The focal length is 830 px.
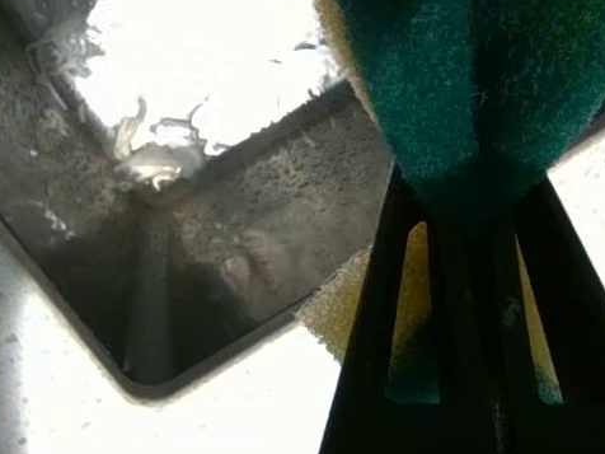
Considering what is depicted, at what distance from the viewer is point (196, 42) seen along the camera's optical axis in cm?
53.1

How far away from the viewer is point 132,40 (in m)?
0.523

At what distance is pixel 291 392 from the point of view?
1.219ft

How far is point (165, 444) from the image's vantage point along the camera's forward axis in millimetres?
369

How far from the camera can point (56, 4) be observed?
50.8cm

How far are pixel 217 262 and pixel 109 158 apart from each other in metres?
0.110

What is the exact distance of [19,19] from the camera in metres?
0.504

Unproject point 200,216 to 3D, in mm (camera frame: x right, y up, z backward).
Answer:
(-66, 7, -551)

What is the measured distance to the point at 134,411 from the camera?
0.361m

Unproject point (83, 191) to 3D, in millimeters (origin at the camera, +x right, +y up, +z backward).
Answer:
(-121, 20, -477)

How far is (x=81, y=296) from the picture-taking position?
371mm

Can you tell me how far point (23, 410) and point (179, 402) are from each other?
61 mm

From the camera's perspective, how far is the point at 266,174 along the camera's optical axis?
21.72 inches

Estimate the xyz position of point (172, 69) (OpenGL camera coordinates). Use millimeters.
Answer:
(-82, 100, -533)

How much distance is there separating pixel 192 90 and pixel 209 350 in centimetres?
21.5
